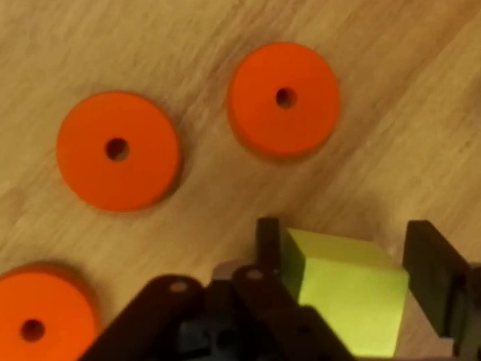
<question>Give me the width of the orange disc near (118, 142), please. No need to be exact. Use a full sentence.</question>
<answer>Width-wise, the orange disc near (118, 142) comes in at 4 centimeters.</answer>
